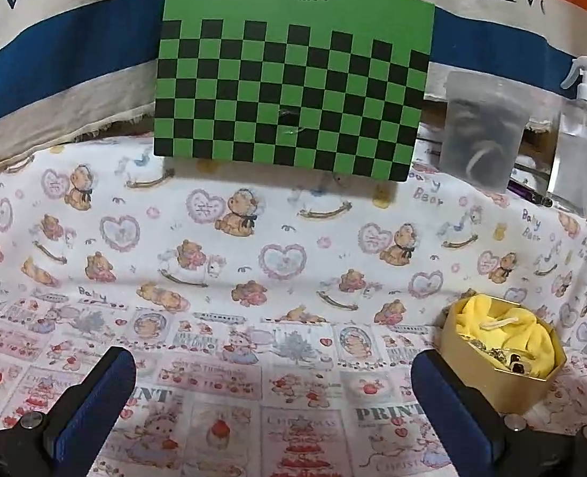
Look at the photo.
Prompt: Range to the point at (76, 104)? I need it in mm. Just the number.
Response: 206

Prompt: From where this photo was taken, how far away is the point at (490, 93)? I need it in mm. Just the number.
Response: 229

Prompt: Compare the point at (174, 153) with the point at (116, 356): which one is closer to the camera?
Response: point at (116, 356)

Prompt: Work out how far the point at (273, 217) is from the camera's viewpoint. I need it in mm. Just the number.
Response: 241

Prompt: What's the camera-distance offset of the point at (523, 153) beyond the point at (126, 143)? I need it in mm. Just the number.
Response: 138

Prompt: Tell me the distance between the point at (273, 217) and the point at (490, 93). I need it in mm. Just the number.
Response: 219

